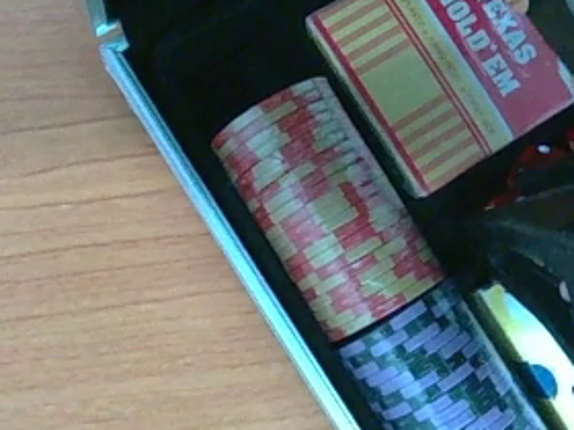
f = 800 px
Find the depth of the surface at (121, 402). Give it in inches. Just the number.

9.7

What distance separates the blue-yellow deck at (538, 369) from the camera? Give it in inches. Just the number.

9.2

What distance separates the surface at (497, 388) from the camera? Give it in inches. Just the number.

8.6

